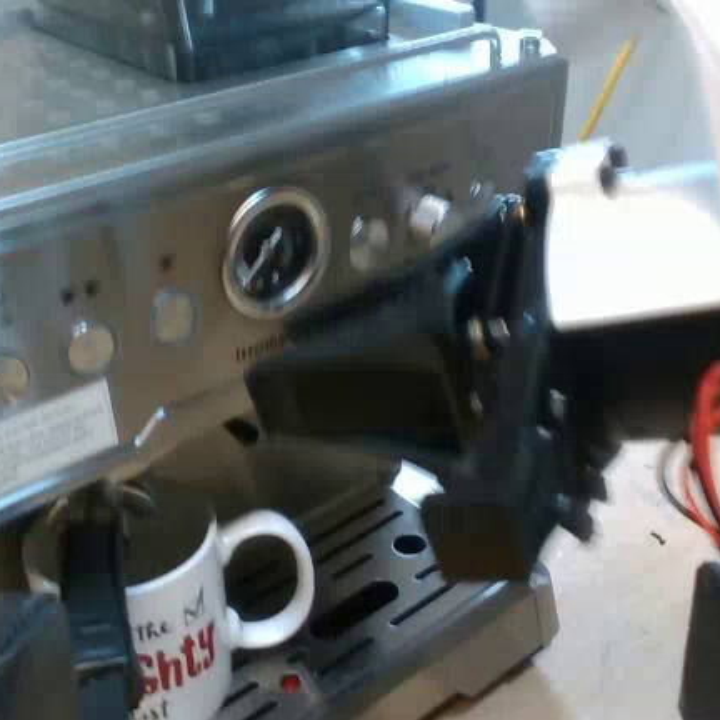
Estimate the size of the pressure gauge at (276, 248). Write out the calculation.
True span ≈ 4.6 cm
Endpoints: (276, 189), (276, 315)
Apparent span = 315 - 189 = 126 px
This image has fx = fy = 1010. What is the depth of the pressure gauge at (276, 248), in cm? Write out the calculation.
Distance from the camera = focal length * true span / apparent span = 1010 * 4.6 / 126 = 36.9 cm
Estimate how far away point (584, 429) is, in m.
0.230
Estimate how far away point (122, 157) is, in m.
0.303
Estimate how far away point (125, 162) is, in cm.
30.1
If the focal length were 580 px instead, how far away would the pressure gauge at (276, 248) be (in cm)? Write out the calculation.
Distance from the camera = focal length * true span / apparent span = 580 * 4.6 / 126 = 21.2 cm
